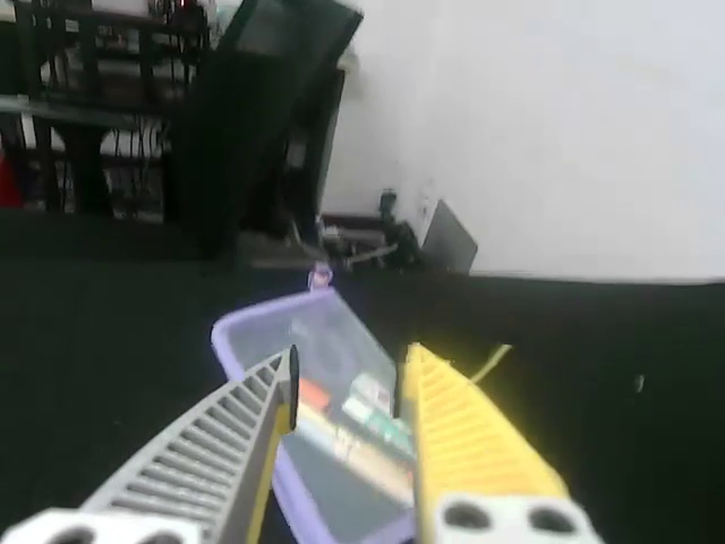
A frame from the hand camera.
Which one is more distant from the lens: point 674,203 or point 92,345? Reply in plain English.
Checking point 674,203 against point 92,345, the farther from the camera turns out to be point 674,203.
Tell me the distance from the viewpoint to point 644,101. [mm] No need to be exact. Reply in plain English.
The camera is separated from point 644,101 by 859 mm.
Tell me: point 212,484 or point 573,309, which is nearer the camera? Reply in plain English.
Of point 212,484 and point 573,309, nearest the camera position is point 212,484.
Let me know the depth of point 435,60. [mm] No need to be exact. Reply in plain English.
The depth of point 435,60 is 1544 mm.
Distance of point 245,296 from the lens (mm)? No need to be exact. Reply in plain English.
In camera coordinates, point 245,296 has a depth of 500 mm.
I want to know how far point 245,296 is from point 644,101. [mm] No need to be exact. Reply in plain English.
The real-world distance between point 245,296 and point 644,101 is approximately 753 mm.
